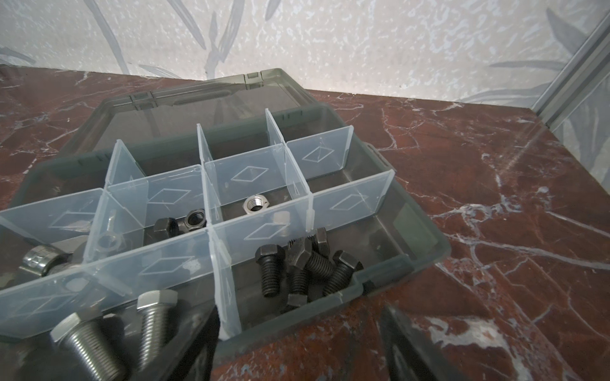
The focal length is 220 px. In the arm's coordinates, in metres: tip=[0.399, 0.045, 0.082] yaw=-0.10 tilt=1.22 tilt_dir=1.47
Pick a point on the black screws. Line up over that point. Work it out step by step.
Black screws: pixel (307, 267)
Where the gripper would land: (295, 333)
Offset right in the image: about 0.009 m
Offset up in the image: about 0.046 m
Image right, in the arm's axes = (cos(yaw), sin(yaw)) = (cos(-0.10), sin(-0.10)) = (0.995, -0.100)
Image up, in the arm's axes = (-sin(yaw), cos(yaw)) = (0.100, 0.995)
Move = offset right * image right + offset up * image up = 0.009 * (0.995, -0.100) + 0.046 * (0.100, 0.995) = (0.014, 0.045) m
New position = tip + move = (0.399, 0.045) + (0.014, 0.045) = (0.413, 0.090) m
Length of the move = sqrt(0.014^2 + 0.045^2) = 0.047 m
Lined up before moving (within 0.02 m)? 0.047 >= 0.02, so no
